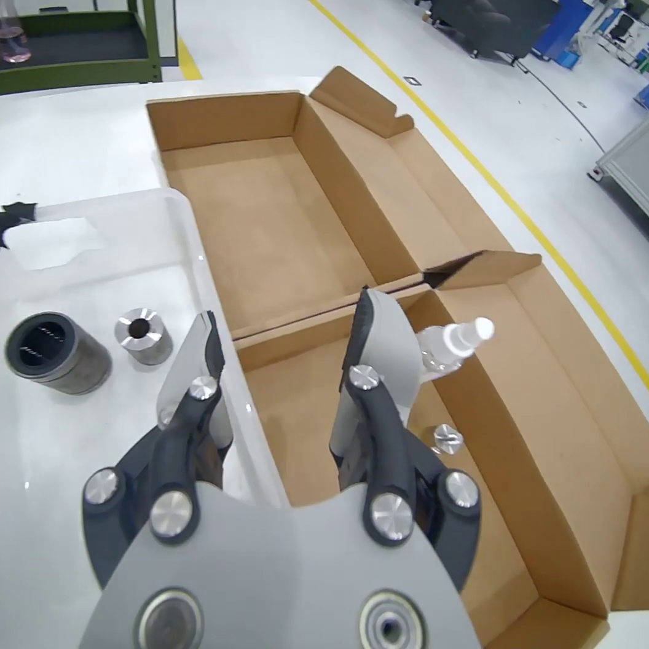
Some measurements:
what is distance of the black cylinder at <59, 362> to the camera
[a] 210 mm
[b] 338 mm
[a]
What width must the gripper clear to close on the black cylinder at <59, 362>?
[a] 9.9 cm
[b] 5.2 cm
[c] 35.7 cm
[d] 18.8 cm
[b]
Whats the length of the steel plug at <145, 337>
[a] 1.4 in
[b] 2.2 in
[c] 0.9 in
[b]
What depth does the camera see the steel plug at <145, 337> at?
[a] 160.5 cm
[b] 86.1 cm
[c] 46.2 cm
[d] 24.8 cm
[d]
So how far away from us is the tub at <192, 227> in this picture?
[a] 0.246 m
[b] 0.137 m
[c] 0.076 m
[a]
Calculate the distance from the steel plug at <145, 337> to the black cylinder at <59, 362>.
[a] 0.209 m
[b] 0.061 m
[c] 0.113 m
[b]
